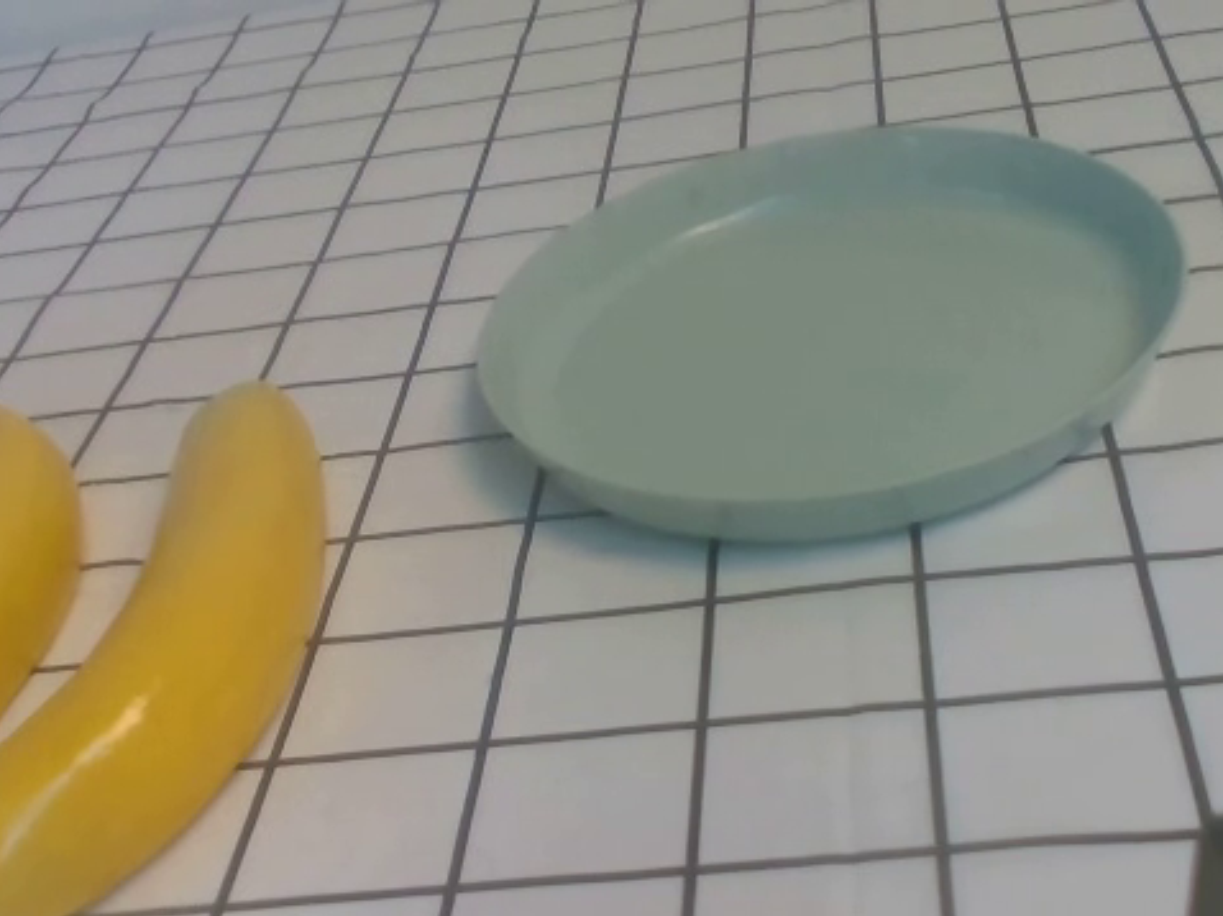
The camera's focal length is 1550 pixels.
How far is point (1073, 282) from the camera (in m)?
0.482
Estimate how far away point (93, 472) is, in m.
0.507
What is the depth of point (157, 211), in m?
0.672
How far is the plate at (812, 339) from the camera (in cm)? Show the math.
Real size ≈ 20.6 cm
Edge pixels: (479, 380), (1179, 292)
Size in pixels = √((1179 − 479)² + (380 − 292)²) = 706 px
Distance from the camera = focal length × real size ÷ size in pixels = 1550 × 20.6 ÷ 706 = 45.2 cm
